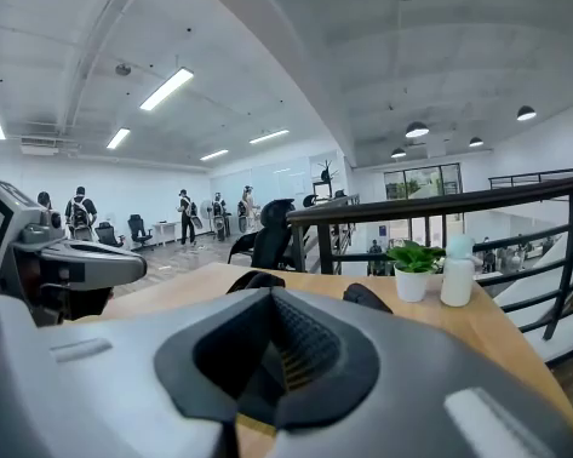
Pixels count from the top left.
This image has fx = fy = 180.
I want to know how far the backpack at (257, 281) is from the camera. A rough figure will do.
0.4 m
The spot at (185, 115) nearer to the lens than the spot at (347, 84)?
no
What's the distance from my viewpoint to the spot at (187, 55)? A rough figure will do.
1.9 m
